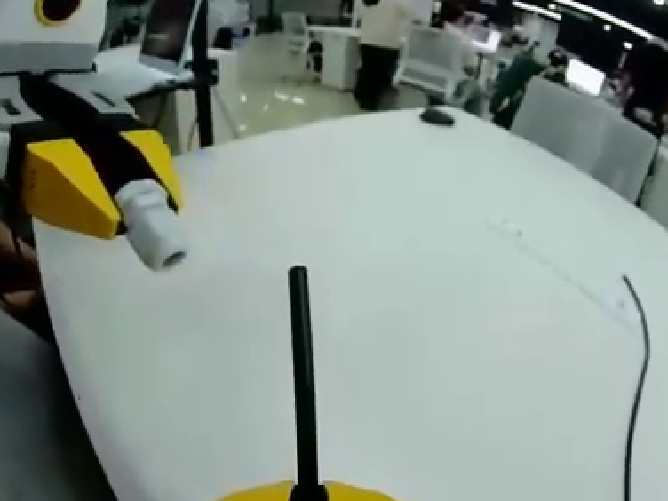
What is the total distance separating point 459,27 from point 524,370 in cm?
335.3

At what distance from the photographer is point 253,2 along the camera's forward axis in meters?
4.885

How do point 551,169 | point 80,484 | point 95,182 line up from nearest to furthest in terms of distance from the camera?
point 95,182
point 80,484
point 551,169

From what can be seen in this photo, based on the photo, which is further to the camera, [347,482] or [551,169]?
[551,169]

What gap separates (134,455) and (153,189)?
0.219 meters

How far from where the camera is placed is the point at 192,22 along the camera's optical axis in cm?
52.4

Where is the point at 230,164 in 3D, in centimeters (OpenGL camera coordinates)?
(-17.4, 15.1, -61.9)

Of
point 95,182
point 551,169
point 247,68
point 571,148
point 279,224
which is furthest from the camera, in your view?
point 247,68

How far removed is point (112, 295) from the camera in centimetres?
35.0

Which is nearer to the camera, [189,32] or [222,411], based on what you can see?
[222,411]

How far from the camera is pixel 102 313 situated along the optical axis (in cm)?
32.9

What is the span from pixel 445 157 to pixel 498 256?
13.19 inches

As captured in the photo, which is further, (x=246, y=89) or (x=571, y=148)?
(x=246, y=89)

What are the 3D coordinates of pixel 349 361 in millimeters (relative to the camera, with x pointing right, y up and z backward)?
(14, -97, -320)

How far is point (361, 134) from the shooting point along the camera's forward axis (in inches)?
31.55

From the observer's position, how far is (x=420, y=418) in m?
0.281

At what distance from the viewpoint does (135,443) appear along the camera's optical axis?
23.0 cm

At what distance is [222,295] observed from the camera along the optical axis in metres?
0.368

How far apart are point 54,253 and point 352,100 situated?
390.0cm

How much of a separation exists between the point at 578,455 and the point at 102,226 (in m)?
0.387

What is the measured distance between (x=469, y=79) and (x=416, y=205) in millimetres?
2837

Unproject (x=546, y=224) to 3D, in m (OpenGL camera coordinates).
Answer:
(0.372, 0.056, -0.586)

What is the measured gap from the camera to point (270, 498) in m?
0.078
